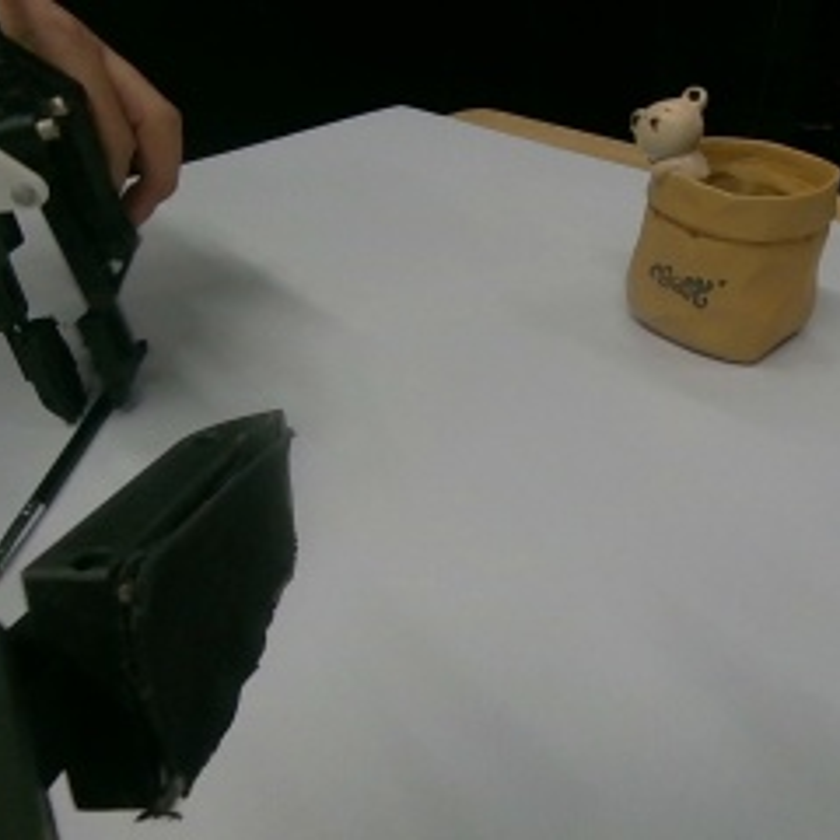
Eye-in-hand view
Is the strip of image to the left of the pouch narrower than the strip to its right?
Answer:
no
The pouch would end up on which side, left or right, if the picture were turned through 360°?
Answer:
right
